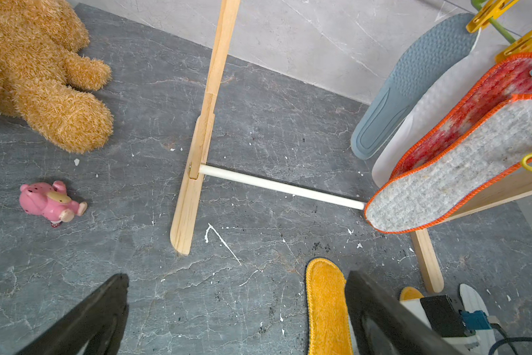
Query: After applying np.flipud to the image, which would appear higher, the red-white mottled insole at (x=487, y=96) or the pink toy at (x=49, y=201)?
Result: The pink toy
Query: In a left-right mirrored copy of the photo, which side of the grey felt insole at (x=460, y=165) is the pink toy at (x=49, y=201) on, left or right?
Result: Right
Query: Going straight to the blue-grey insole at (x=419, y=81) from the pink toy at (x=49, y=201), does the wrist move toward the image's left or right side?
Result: Right
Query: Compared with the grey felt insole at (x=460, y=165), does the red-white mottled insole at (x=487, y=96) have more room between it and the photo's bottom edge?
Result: Yes
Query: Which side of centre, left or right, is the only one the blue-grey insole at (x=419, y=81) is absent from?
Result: Left
